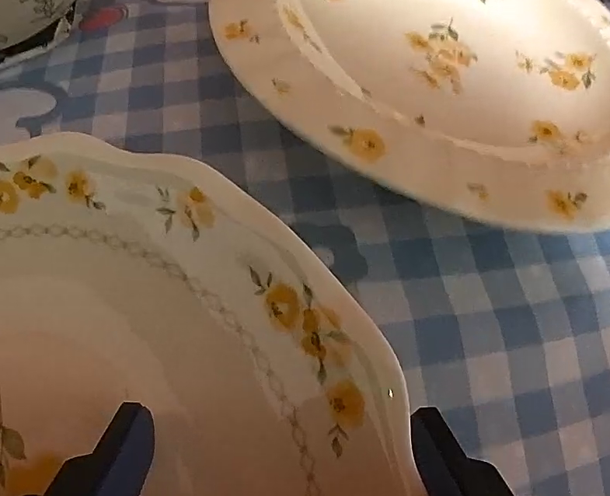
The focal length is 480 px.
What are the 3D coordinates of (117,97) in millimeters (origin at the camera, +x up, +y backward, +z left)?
(63, -180, 76)

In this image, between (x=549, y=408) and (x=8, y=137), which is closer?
(x=549, y=408)

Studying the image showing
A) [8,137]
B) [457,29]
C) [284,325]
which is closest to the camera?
[284,325]

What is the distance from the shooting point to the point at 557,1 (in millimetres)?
197

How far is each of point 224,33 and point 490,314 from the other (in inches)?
5.04

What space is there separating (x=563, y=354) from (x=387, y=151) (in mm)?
89

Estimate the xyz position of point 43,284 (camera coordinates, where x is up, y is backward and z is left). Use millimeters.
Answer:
(-9, -122, 74)

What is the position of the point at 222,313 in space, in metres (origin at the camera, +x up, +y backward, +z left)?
(-0.016, -0.115, 0.020)

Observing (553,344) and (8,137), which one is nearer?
(553,344)

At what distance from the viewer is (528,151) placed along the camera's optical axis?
161 mm

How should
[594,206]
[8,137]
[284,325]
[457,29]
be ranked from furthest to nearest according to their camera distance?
[457,29] → [8,137] → [594,206] → [284,325]

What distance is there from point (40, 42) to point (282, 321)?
0.611 ft

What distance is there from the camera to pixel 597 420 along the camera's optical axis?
13.1cm

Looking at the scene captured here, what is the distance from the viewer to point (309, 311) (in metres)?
0.10

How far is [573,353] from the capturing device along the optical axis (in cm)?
14.1

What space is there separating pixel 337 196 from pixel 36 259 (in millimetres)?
99

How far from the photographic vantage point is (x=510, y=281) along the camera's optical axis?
0.15 meters

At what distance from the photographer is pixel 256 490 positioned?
0.10m

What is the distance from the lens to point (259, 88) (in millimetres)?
138

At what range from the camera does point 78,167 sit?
0.12 metres

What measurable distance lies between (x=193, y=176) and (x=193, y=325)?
37 millimetres

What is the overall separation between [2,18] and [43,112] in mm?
46
